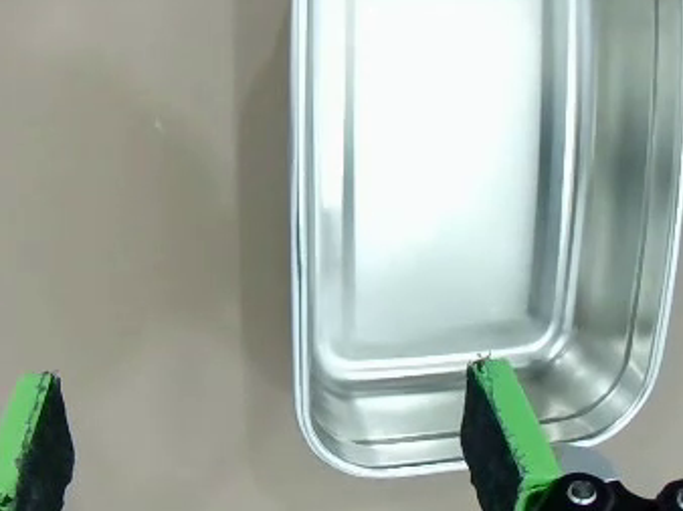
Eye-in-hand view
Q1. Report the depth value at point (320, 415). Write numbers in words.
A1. twenty-six centimetres

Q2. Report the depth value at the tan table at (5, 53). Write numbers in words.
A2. twenty-three centimetres

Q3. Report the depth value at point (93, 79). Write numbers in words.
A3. twenty-three centimetres

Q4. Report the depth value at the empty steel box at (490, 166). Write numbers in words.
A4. twenty-six centimetres

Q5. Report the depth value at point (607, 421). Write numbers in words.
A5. twenty-five centimetres

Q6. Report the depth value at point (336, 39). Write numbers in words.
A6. twenty-four centimetres

